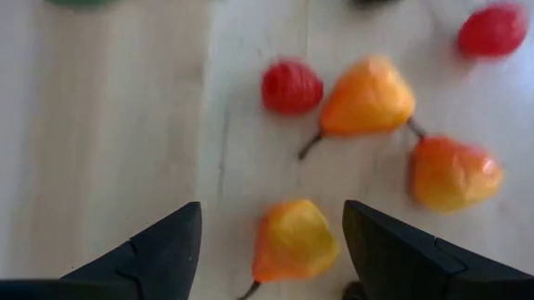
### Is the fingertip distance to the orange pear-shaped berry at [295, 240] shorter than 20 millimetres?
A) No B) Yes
B)

